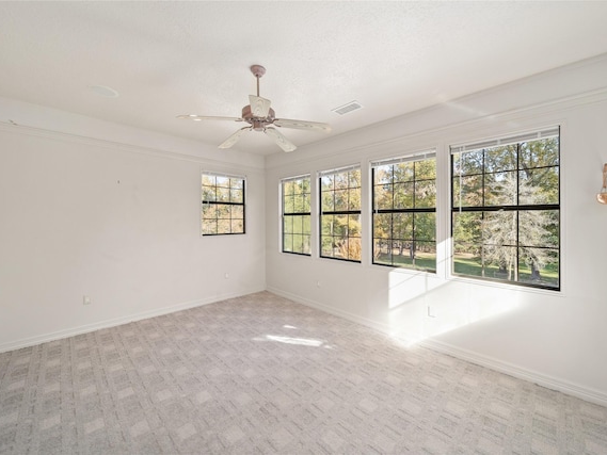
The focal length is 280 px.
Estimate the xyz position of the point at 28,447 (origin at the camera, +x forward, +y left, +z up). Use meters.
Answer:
(1.84, 1.77, -1.41)

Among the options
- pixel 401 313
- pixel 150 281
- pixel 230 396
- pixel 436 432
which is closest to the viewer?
pixel 436 432

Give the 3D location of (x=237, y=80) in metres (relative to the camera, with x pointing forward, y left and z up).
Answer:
(2.61, 0.61, 1.37)

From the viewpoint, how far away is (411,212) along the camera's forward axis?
3480 mm

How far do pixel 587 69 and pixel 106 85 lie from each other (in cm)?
431

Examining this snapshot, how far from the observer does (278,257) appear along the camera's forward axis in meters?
5.42

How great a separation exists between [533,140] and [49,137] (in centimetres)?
530

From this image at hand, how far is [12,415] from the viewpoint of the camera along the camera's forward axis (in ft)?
7.03

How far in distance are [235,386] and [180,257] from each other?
2.67 m

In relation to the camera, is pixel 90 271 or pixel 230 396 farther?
pixel 90 271

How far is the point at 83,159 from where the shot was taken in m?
3.68

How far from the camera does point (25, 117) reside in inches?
128

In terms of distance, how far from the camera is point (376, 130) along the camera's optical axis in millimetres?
3735

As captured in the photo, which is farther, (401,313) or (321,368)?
(401,313)

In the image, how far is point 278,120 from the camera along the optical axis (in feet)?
7.36

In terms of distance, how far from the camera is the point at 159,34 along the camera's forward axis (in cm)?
201

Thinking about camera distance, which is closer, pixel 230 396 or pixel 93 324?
pixel 230 396

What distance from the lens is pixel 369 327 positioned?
3.80 metres

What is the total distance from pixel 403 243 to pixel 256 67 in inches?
102

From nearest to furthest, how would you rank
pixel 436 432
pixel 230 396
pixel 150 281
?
1. pixel 436 432
2. pixel 230 396
3. pixel 150 281

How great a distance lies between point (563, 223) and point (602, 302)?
2.23 ft

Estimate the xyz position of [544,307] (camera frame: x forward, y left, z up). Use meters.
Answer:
(2.45, -2.17, -0.72)

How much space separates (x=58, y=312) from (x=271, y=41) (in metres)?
3.98
